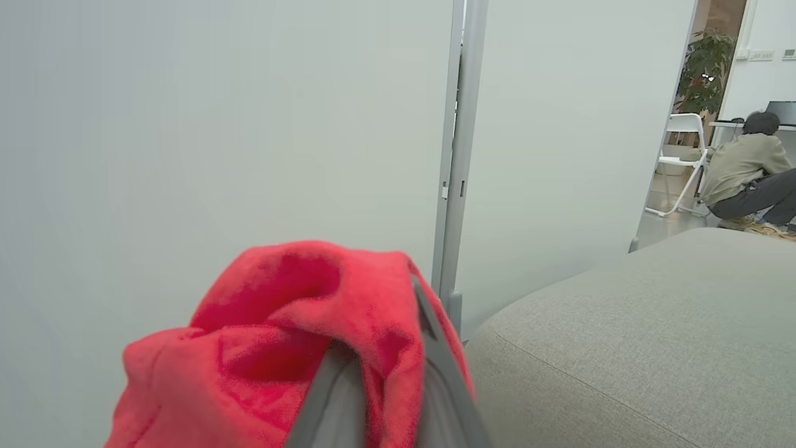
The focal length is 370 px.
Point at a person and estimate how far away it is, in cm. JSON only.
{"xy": [753, 165], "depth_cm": 225.8}
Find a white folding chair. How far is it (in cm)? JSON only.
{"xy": [685, 123], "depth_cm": 250.0}
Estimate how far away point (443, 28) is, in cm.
65.1
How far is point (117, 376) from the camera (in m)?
0.517
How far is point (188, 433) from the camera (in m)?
0.090
